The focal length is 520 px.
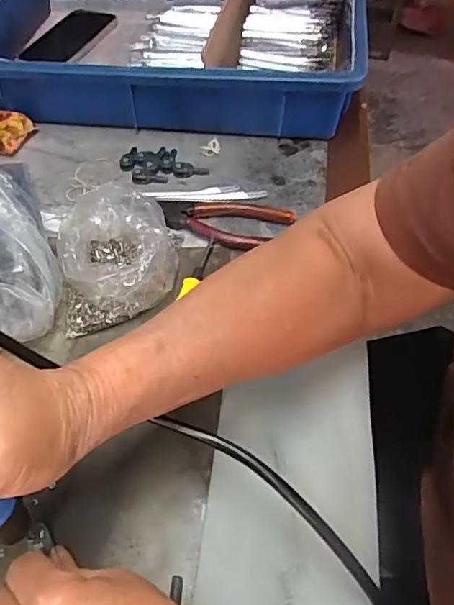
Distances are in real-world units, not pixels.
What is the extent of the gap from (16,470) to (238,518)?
0.159 m

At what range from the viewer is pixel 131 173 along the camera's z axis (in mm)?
497

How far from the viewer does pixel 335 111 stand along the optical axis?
0.487 metres

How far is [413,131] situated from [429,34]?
424mm

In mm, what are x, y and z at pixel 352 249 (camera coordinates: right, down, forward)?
(66, -30, 298)

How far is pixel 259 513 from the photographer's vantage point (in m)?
0.306

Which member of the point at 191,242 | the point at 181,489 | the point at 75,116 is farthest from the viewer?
the point at 75,116

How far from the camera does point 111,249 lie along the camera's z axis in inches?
16.85

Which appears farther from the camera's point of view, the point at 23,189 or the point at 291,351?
the point at 23,189

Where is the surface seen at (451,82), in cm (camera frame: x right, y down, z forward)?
(62.9, -63.4, 156.9)

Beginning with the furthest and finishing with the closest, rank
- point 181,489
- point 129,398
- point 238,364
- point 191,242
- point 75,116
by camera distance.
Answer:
1. point 75,116
2. point 191,242
3. point 181,489
4. point 238,364
5. point 129,398

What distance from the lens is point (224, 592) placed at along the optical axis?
0.932 ft

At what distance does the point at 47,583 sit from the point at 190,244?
28.2 cm

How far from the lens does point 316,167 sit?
501 mm

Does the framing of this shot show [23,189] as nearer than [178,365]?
No

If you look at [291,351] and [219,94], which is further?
[219,94]

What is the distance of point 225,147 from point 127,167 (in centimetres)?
10.2

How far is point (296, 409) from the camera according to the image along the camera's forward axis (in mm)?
350

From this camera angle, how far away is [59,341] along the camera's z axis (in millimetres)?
384

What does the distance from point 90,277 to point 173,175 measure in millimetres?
175

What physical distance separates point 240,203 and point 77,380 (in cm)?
28.2

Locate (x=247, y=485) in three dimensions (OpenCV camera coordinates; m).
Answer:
(0.010, 0.105, 0.312)

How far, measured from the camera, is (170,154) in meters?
0.505
